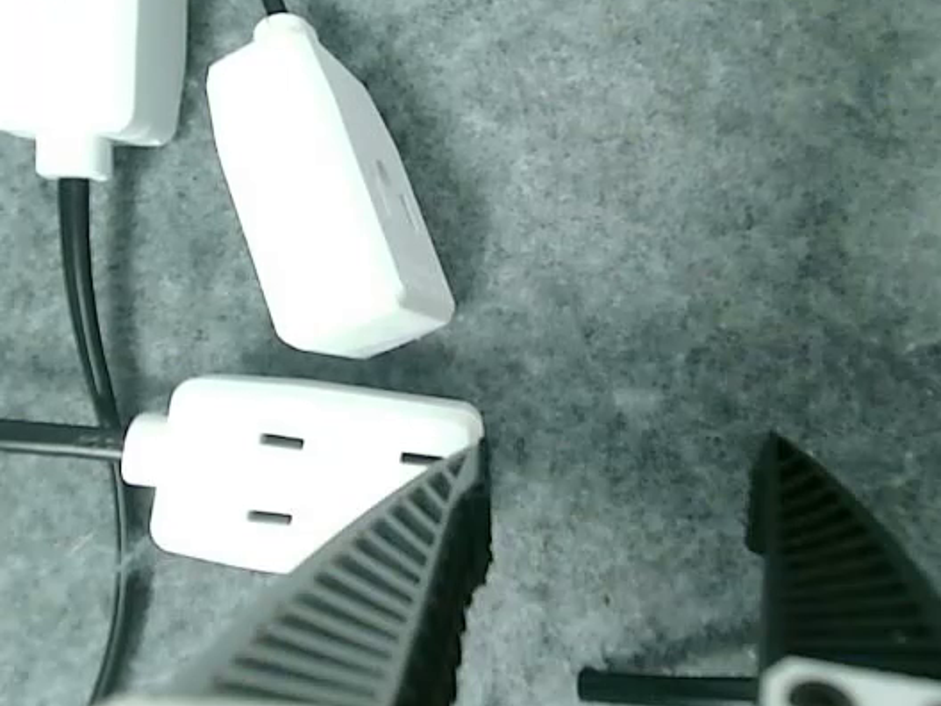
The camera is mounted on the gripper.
Operator: How wide is the plug at [350, 273] from the gripper's point of view, in cm?
Robot: 3.0 cm, roughly.
Operator: Figure out the length of the plug at [350, 273]. Answer in cm.
Robot: About 5.5 cm.
